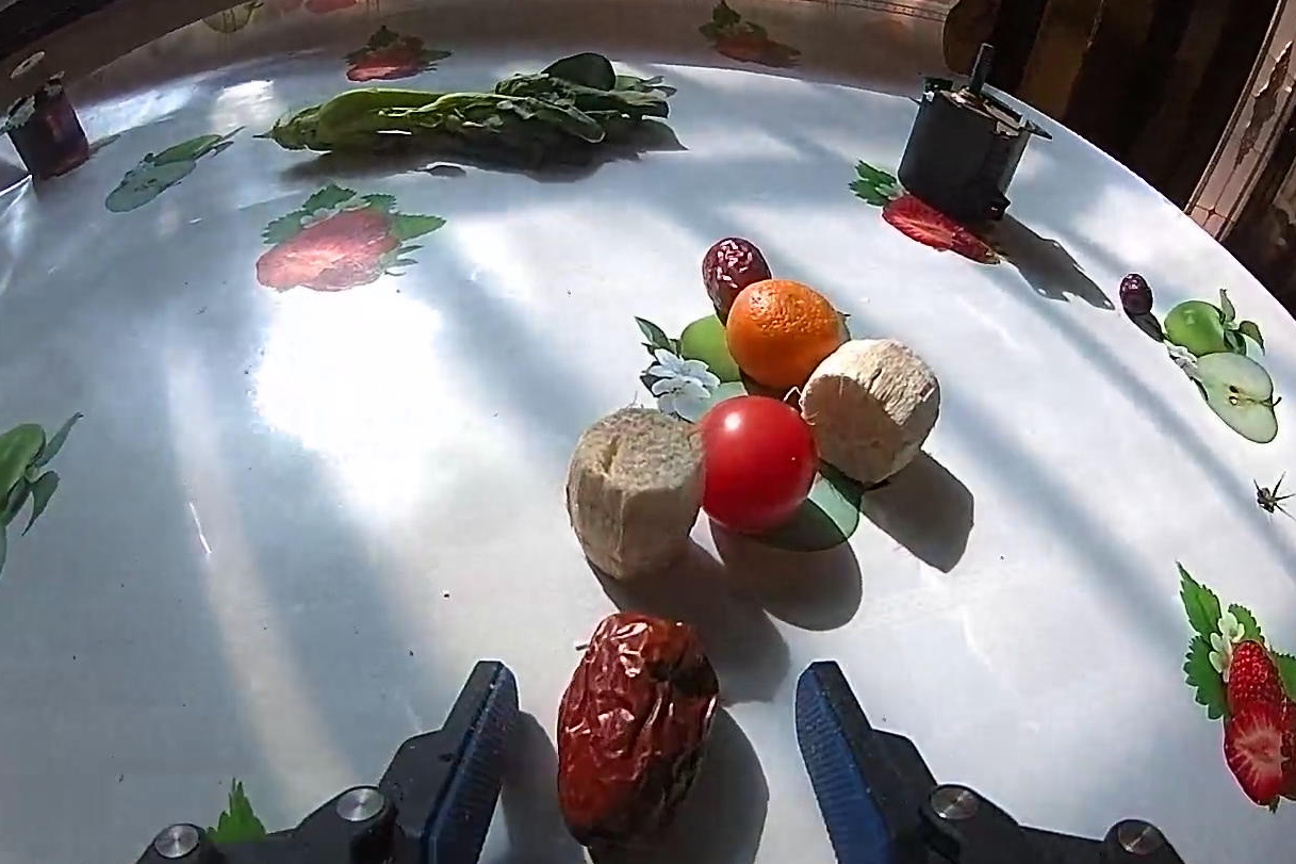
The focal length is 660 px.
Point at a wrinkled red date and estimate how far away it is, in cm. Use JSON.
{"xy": [634, 733], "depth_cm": 10.3}
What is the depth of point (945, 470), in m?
0.177
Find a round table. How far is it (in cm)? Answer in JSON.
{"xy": [233, 532], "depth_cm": 14.0}
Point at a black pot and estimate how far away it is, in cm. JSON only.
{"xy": [968, 142], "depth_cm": 25.3}
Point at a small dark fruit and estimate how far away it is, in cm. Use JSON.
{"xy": [1135, 295], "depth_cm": 25.1}
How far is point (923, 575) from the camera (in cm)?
15.5
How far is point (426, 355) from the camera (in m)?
0.181
